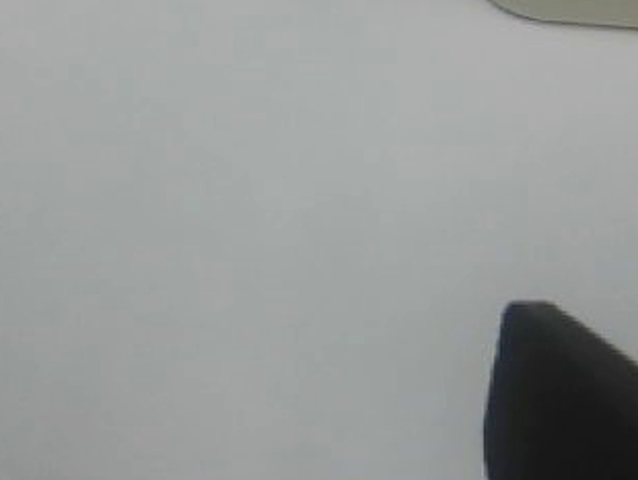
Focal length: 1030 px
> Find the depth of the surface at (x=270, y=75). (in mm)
I'd estimate 396 millimetres.
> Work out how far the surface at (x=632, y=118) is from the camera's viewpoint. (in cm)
Approximately 40.6 centimetres.
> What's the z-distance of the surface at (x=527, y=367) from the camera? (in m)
It's about 0.114 metres away.
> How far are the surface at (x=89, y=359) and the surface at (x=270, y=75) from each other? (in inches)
My estimate is 5.2 inches.
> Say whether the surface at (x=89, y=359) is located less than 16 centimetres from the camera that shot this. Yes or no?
No
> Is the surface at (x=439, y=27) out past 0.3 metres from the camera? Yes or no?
Yes
